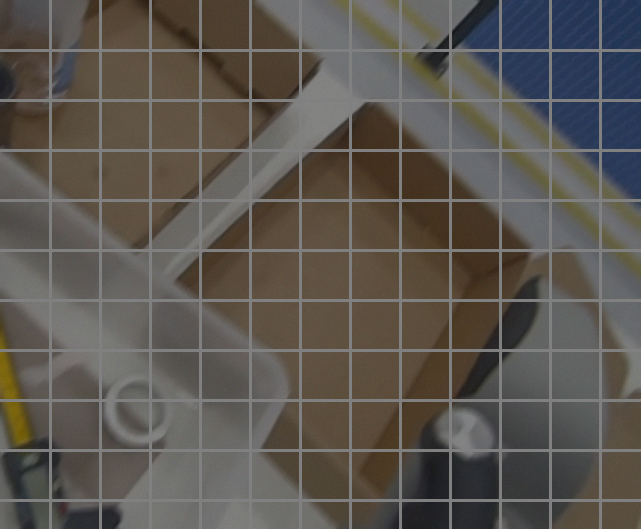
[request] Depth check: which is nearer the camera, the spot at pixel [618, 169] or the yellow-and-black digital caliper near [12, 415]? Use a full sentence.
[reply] Checking the spot at pixel [618, 169] against the yellow-and-black digital caliper near [12, 415], the one with less depth is the yellow-and-black digital caliper near [12, 415].
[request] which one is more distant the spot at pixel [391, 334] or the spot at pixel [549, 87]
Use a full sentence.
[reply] Ranking the spot at pixel [391, 334] and the spot at pixel [549, 87] by depth, the farther comes out as the spot at pixel [549, 87].
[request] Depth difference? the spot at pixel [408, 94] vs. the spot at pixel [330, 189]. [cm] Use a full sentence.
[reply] Taking the spot at pixel [330, 189] as the reference, the spot at pixel [408, 94] is farther away by 167.6 cm.
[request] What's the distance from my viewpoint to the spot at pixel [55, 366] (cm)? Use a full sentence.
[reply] The spot at pixel [55, 366] has a depth from the camera of 34.8 cm.
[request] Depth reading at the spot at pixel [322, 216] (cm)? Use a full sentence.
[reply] In camera coordinates, the spot at pixel [322, 216] has a depth of 54.9 cm.
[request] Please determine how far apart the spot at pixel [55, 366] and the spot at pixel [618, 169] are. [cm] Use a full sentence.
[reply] The spot at pixel [55, 366] and the spot at pixel [618, 169] sit about 256.1 cm from each other.
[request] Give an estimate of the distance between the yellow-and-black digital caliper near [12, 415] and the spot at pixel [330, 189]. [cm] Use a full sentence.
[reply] The distance from the yellow-and-black digital caliper near [12, 415] to the spot at pixel [330, 189] is 37.1 cm.
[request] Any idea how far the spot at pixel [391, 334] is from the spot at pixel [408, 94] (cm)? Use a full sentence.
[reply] The spot at pixel [391, 334] and the spot at pixel [408, 94] are 187.6 cm apart.
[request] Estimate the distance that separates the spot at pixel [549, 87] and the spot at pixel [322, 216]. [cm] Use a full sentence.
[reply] The estimated distance from the spot at pixel [322, 216] to the spot at pixel [549, 87] is 214.4 cm.
